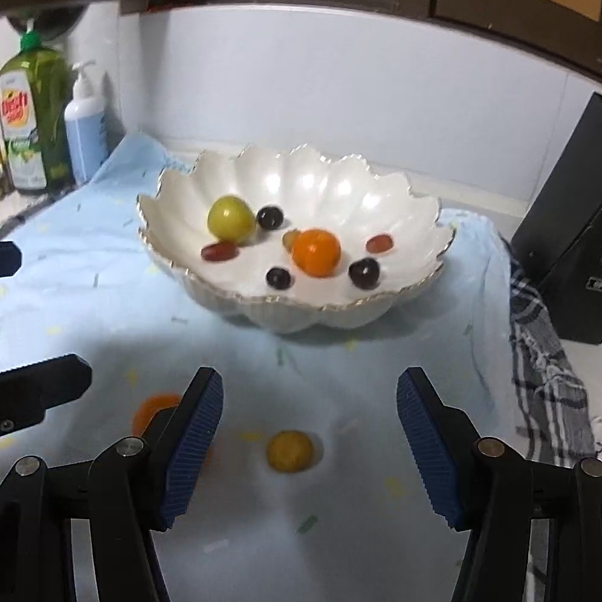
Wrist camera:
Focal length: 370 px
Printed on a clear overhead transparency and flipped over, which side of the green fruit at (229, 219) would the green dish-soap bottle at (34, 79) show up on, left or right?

right

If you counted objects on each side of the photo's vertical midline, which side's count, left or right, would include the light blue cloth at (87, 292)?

left

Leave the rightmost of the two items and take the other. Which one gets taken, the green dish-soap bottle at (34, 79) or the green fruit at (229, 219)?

the green dish-soap bottle

